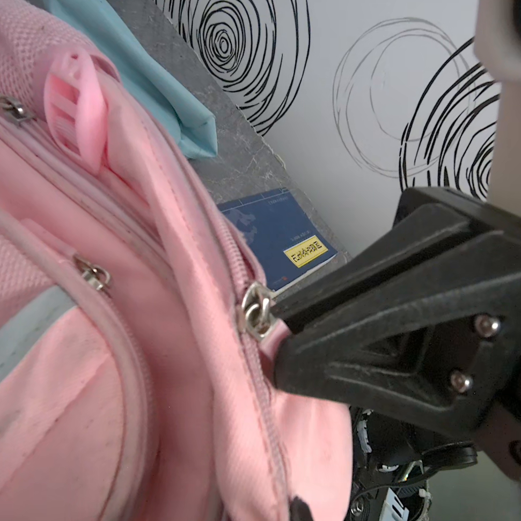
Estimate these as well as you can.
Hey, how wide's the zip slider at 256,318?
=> I'd say 1.2 centimeters.
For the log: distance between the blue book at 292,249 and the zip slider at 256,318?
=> About 40.1 centimeters, straight-line.
